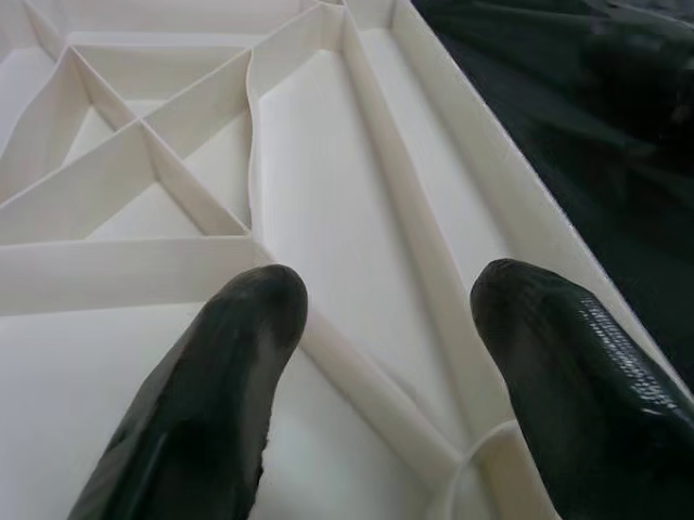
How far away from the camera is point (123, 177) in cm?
15.5

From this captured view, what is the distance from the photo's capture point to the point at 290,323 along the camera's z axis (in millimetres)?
88

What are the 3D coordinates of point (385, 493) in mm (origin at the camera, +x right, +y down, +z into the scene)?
(9, 56, 106)

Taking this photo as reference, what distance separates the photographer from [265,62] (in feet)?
0.717

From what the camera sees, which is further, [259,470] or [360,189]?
[360,189]

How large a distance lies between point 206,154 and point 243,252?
0.079 metres

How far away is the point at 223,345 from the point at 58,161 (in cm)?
14.6

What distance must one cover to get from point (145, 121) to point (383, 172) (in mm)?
96

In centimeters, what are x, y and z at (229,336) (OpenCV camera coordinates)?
(-1.8, 1.2, 6.7)

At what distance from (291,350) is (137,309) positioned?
0.219ft

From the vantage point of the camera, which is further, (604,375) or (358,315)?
(358,315)

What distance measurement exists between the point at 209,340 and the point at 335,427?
6.2 cm

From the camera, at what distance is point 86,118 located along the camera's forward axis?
0.186 m

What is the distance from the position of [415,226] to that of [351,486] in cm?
9.4

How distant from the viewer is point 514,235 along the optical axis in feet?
0.549

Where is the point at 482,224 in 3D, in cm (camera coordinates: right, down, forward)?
(5.1, -1.4, 17.1)

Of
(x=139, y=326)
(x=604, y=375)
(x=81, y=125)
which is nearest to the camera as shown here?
(x=604, y=375)

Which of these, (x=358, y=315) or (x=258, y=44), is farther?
(x=258, y=44)

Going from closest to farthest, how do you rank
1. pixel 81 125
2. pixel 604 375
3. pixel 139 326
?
pixel 604 375 → pixel 139 326 → pixel 81 125

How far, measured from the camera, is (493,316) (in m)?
0.087

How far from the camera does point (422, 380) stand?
0.126 metres

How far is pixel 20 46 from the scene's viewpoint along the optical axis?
221mm

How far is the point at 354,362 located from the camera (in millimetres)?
119
